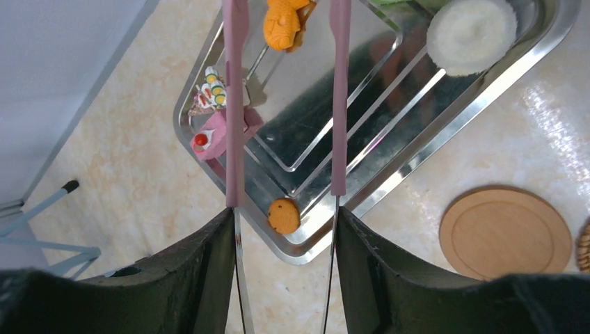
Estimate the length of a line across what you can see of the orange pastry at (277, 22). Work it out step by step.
Actual size ≈ 3.5 cm
Opposite edges: (264, 20), (300, 26)
Apparent size = √((300 − 264)² + (26 − 20)²) = 36 px
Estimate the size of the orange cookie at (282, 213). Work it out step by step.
Actual size ≈ 4.3 cm
Opposite edges: (279, 198), (288, 233)
Apparent size = √((288 − 279)² + (233 − 198)²) = 36 px
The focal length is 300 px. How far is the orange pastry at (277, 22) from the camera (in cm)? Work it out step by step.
Depth = focal length × actual size / apparent size = 300 × 3.5 / 36 = 29.2 cm
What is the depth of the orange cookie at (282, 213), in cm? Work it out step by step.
Depth = focal length × actual size / apparent size = 300 × 4.3 / 36 = 35.8 cm
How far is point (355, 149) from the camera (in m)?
0.294
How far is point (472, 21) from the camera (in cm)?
19.8
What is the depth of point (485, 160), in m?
0.240
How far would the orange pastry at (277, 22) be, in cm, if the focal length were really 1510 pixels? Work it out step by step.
Depth = focal length × actual size / apparent size = 1510 × 3.5 / 36 = 146.8 cm
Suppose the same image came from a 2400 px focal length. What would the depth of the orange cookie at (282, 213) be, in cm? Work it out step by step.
Depth = focal length × actual size / apparent size = 2400 × 4.3 / 36 = 286.7 cm
